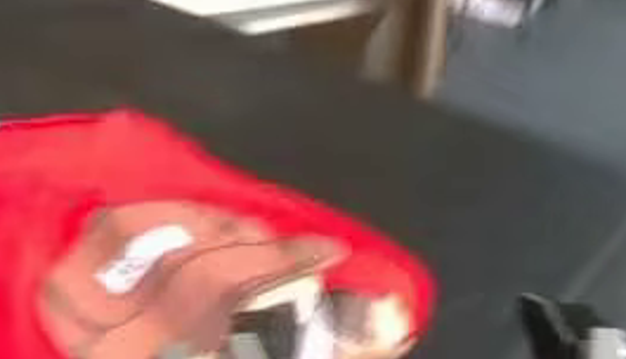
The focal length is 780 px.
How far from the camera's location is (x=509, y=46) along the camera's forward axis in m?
2.793

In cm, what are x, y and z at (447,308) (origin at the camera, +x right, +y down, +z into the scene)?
(5.6, 5.3, 32.2)

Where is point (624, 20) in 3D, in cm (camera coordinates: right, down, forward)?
(123.9, -63.2, 296.6)

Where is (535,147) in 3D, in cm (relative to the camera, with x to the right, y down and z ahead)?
(12.7, -1.8, 43.4)

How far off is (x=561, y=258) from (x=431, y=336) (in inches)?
3.13

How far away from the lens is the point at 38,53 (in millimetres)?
624

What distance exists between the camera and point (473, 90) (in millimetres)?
2477

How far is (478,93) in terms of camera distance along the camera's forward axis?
8.061 feet

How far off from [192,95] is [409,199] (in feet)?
0.657

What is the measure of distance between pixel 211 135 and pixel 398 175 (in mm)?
123

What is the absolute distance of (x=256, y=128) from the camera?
18.99 inches

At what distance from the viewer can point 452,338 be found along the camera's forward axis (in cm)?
30.5

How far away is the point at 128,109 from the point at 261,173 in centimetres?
13.1

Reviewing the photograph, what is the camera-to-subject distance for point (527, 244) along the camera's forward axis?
1.168 feet

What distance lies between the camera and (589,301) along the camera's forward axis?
317mm

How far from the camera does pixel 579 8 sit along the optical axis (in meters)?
3.120
